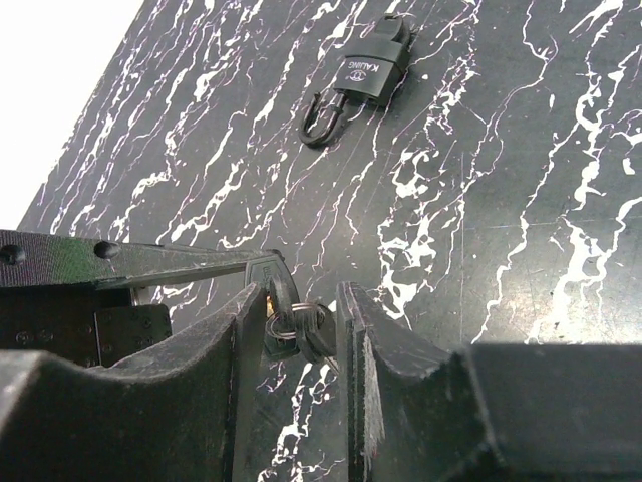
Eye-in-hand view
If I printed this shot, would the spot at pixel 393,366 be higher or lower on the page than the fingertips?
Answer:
Lower
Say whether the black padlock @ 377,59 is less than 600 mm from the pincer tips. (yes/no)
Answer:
Yes
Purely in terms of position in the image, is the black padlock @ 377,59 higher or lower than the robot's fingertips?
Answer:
Higher
